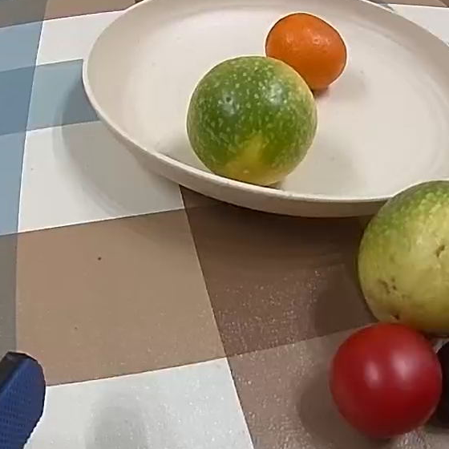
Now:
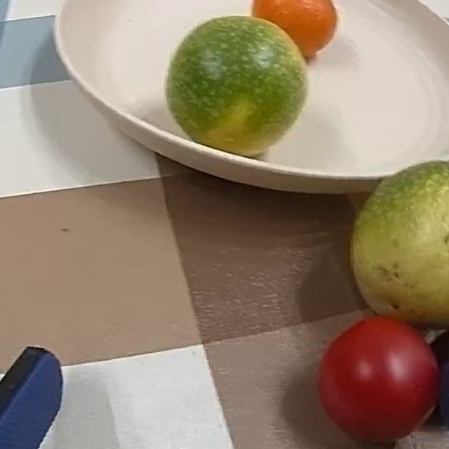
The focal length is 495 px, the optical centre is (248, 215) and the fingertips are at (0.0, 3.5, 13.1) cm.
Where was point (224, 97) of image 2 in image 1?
[238, 133]
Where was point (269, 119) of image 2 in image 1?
[281, 152]
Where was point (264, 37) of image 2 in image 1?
[273, 75]
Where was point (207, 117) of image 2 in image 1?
[225, 152]
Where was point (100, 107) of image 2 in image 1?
[127, 145]
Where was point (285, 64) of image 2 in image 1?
[294, 100]
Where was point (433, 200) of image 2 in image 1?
[425, 217]
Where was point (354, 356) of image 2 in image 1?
[361, 361]
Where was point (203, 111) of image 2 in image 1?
[221, 146]
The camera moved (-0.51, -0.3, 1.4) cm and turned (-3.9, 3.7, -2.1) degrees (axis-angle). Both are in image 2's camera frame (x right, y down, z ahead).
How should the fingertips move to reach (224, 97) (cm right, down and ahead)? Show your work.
Same point in image 1: (238, 133)
Lens distortion: too large to triangulate
Depth ≈ 14.4 cm
Right of the camera = (x - centre x) * depth / focal length = (224 - 248) * 14.4 / 495 = -0.7 cm
Down from the camera = (y - centre y) * depth / focal length = (97 - 215) * 14.4 / 495 = -3.4 cm
From the fingertips = (right, down, depth) - fingertips = (-0.7, -3.4, 14.4) - (0.0, 3.5, 13.1) = (-0.7, -6.9, 1.3) cm
If I closed now, would that point be between the fingertips? no
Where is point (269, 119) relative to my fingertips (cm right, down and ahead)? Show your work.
Same point in image 1: (281, 152)
Lens distortion: small
With the camera's turn undone = (281, 152) rotated by (3.9, -3.7, 2.1) degrees = (252, 118)
Parallax in x = 252 - 269 = -17 px
Pixels from centre = 252 - 248 = 4 px
Depth = (focal length * move right - pixels from centre * move ahead) / parallax = (495 * (-0.51) - 4 * 1.4) / (-17) = (-252.45 - 5.6) / (-17) = -258.05 / (-17) = 15.2 cm
Right of the camera = (x - centre x) * depth / focal length = (269 - 248) * 15.2 / 495 = 0.6 cm
Down from the camera = (y - centre y) * depth / focal length = (119 - 215) * 15.2 / 495 = -2.9 cm
From the fingertips = (right, down, depth) - fingertips = (0.6, -2.9, 15.2) - (0.0, 3.5, 13.1) = (0.6, -6.4, 2.1) cm
If I closed now, would that point be between the fingertips? no
